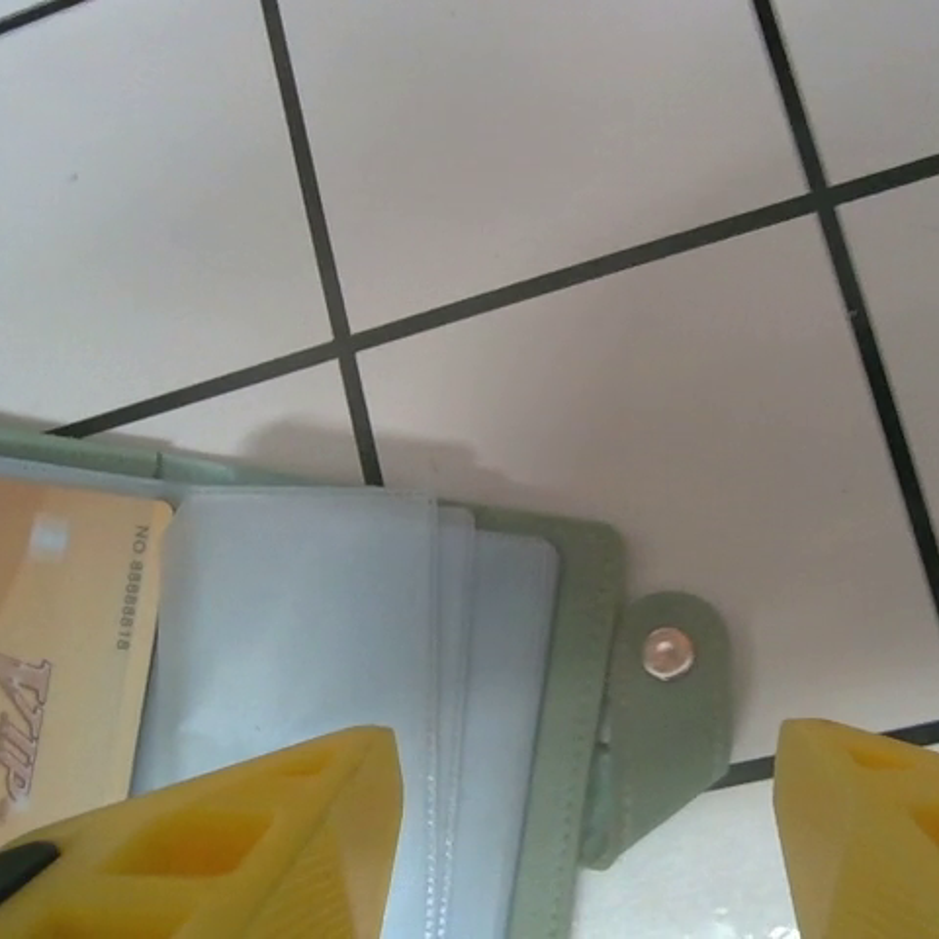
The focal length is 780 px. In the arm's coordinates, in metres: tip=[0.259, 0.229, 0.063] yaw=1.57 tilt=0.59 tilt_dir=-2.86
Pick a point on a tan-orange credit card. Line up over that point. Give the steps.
Tan-orange credit card: at (34, 648)
Going straight down, the gripper lands at: (640, 688)
Offset right in the image ~ -0.129 m
Offset up in the image ~ 0.008 m
Image right, in the arm's axes = (cos(yaw), sin(yaw)) = (cos(1.57), sin(1.57)) = (0.001, 1.000)
Image up, in the arm's axes = (-sin(yaw), cos(yaw)) = (-1.000, 0.001)
Move = offset right * image right + offset up * image up = -0.129 * (0.001, 1.000) + 0.008 * (-1.000, 0.001) = (-0.008, -0.129) m
New position = tip + move = (0.259, 0.229) + (-0.008, -0.129) = (0.251, 0.100) m
Distance to move = sqrt((-0.008)**2 + (-0.129)**2) = 0.129 m
Lined up before the move (within 0.02 m)? 0.129 >= 0.02, so no
